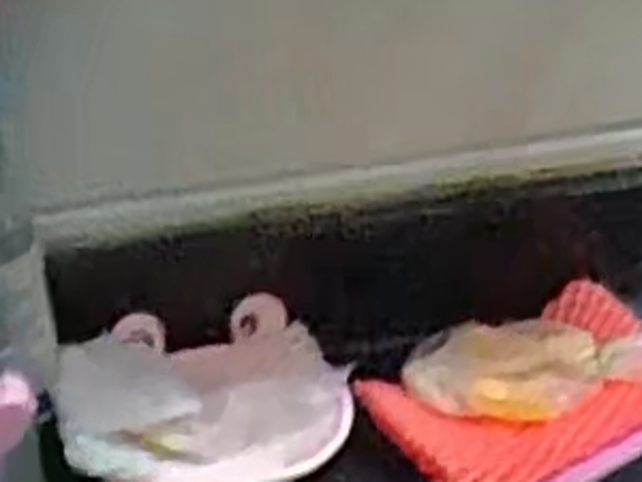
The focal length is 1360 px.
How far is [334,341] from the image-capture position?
2.448ft

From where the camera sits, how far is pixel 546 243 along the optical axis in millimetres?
727

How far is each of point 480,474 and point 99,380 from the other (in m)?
0.184

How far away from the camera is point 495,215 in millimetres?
716

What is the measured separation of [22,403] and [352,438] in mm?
237

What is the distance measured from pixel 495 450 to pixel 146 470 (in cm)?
16.1

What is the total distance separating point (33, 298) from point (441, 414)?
20.1 centimetres

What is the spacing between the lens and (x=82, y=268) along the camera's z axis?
2.258ft

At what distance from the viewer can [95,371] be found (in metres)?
0.648

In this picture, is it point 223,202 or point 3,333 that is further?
point 223,202

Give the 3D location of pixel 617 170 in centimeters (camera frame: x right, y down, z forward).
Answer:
(15.0, -3.5, 72.0)

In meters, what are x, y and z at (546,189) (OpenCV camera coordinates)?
(0.114, -0.025, 0.713)

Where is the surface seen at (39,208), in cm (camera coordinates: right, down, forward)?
(-13.7, -1.6, 65.7)

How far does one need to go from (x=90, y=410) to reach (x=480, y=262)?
0.738 feet

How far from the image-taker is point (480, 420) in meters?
0.658

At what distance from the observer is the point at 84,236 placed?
0.677 meters

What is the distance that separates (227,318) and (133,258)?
0.060 metres

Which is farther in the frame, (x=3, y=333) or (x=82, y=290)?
(x=82, y=290)

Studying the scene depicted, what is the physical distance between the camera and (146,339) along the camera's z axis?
678mm

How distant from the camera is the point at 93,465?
617mm
